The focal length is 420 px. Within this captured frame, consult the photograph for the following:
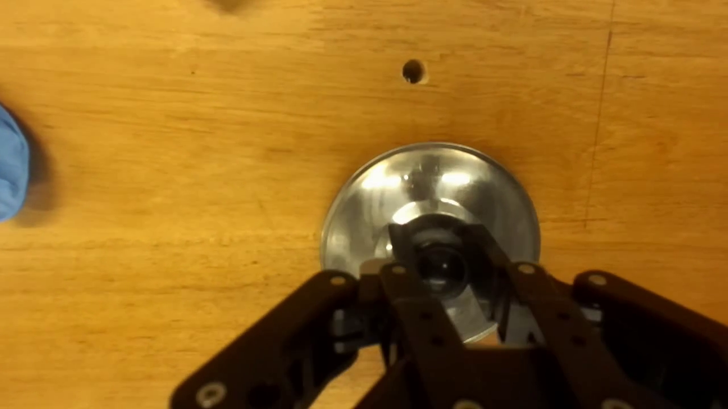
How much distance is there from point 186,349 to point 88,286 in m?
0.054

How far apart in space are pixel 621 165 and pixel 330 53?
0.136 metres

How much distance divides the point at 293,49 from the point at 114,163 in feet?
0.306

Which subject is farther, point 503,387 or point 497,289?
point 497,289

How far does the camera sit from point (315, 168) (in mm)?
184

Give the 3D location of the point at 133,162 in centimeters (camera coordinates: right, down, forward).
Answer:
(-10.2, -2.0, 18.3)

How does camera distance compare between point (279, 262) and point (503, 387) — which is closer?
point (503, 387)

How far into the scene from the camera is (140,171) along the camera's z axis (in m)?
0.184

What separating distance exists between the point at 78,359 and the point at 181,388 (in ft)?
0.538

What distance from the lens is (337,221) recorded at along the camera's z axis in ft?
0.583

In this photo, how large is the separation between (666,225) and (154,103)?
0.765ft

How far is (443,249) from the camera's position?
0.159 meters

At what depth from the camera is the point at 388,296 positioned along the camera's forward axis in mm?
111

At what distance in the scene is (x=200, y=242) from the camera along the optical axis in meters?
0.191

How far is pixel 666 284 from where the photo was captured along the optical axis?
0.197 m

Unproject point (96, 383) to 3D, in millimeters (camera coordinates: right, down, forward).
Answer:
(-133, 87, 206)

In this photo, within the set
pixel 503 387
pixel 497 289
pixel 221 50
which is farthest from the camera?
pixel 221 50

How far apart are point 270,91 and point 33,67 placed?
99mm

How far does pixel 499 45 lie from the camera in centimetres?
17.3

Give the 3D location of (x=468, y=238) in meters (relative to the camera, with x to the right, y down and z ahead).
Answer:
(0.039, 0.012, 0.160)

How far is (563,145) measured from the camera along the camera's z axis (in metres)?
0.182

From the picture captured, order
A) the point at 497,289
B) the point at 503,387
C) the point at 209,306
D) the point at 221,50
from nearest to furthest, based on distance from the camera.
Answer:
the point at 503,387, the point at 497,289, the point at 221,50, the point at 209,306

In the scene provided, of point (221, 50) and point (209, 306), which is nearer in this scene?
point (221, 50)
